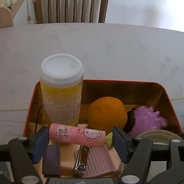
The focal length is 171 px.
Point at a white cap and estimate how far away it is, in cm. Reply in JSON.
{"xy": [61, 66], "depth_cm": 16.5}
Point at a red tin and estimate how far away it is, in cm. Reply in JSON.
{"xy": [172, 110], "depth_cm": 19.9}
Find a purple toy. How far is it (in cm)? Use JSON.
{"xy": [147, 119], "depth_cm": 19.8}
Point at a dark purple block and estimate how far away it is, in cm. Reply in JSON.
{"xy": [51, 160], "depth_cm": 18.8}
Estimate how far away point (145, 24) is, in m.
1.17
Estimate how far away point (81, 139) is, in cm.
14.9
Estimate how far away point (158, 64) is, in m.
0.37
